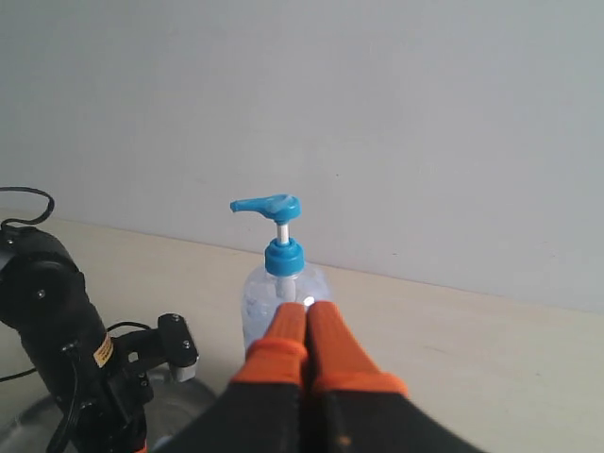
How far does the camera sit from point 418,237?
69.9 cm
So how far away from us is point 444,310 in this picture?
67.3 cm
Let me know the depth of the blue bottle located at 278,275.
41.3 cm
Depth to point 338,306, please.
68.7 cm
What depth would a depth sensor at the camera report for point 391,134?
63.7 cm
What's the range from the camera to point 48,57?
78.0 cm
